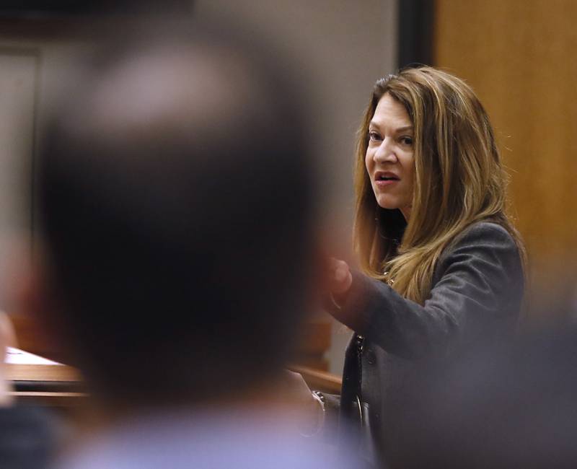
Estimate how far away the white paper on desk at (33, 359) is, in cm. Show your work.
Edge pixels: (6, 359), (62, 363)
Actual size ≈ 10.0 cm
Size in pixels = √((62 - 6)² + (363 - 359)²) = 56 px
Focal length ≈ 3690 px
Depth = focal length × actual size / size in pixels = 3690 × 10.0 / 56 = 658.9 cm
